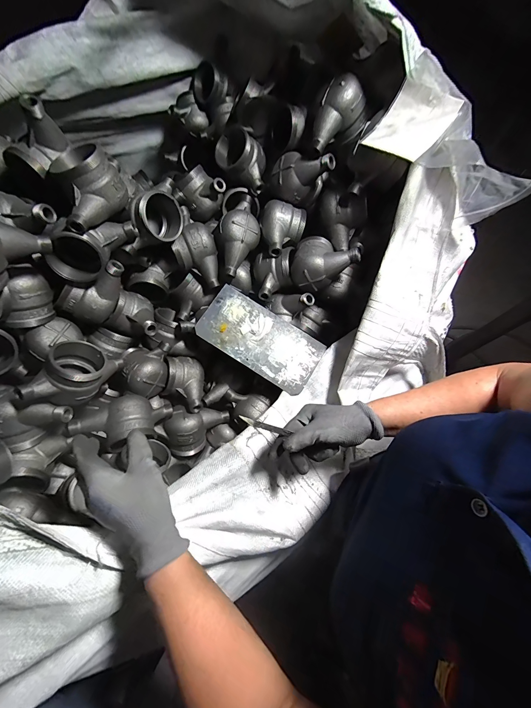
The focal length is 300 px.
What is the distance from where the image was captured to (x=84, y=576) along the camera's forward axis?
30.2 cm

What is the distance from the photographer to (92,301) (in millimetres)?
497

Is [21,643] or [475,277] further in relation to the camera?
[475,277]

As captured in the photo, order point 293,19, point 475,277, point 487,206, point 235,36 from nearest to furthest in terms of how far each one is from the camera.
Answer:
point 487,206 → point 293,19 → point 235,36 → point 475,277

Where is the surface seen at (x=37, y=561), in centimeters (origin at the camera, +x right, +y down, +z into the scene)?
(-22.2, 20.2, 28.9)

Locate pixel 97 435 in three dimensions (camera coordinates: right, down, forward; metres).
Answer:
(-0.282, 0.137, 0.497)

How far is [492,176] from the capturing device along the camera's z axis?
37.0 cm

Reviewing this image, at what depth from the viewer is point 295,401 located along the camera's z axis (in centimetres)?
55.9

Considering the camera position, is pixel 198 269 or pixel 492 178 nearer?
pixel 492 178

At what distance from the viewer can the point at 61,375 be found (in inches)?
16.86

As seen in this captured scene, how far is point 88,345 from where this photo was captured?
0.485 m

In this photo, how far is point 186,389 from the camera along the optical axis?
0.594 m

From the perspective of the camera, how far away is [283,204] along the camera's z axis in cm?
57.3

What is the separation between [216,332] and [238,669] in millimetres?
451

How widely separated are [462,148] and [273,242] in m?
0.305

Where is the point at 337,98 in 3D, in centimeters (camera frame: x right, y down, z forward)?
(11.2, -40.1, 46.4)

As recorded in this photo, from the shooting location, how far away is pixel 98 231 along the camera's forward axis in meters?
0.453

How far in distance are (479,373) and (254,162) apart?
1.744ft

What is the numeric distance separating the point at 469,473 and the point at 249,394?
439 mm

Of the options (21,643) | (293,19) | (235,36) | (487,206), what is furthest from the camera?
(235,36)

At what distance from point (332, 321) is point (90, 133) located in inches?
30.41

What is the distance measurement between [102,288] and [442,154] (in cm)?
55.1

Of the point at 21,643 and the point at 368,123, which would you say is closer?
the point at 21,643
